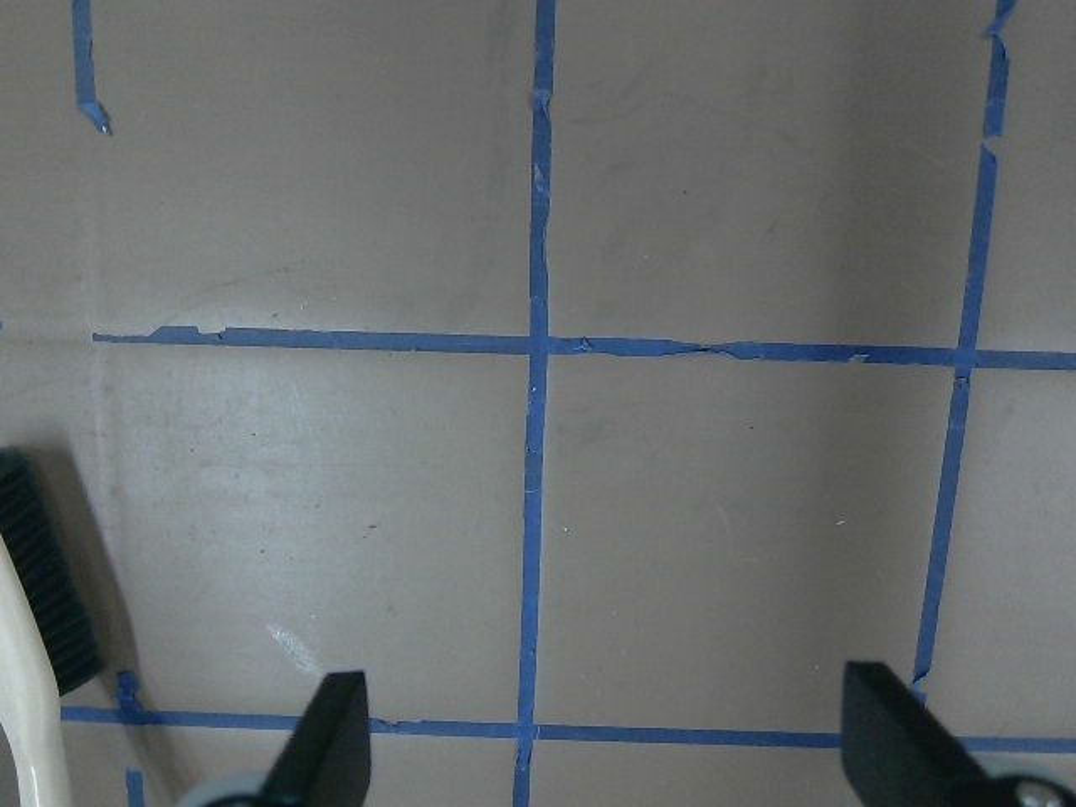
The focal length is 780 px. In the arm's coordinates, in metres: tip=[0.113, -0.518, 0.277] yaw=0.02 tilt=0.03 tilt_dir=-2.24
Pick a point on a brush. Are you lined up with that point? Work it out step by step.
Brush: at (51, 656)
Where the gripper would land: (574, 436)
Error right in the image ≈ -0.304 m
Error up in the image ≈ -0.120 m
Image right, in the arm's axes = (cos(yaw), sin(yaw)) = (cos(0.02), sin(0.02)) = (1.000, 0.020)
Image up, in the arm's axes = (-sin(yaw), cos(yaw)) = (-0.020, 1.000)
Move = error right * image right + error up * image up = -0.304 * (1.000, 0.020) + (-0.120) * (-0.020, 1.000) = (-0.302, -0.126) m
Target = tip + move = (0.113, -0.518) + (-0.302, -0.126) = (-0.189, -0.644) m
Length of the move = sqrt((-0.302)^2 + (-0.126)^2) = 0.327 m
Lined up (within 0.02 m)? 0.327 >= 0.02, so no
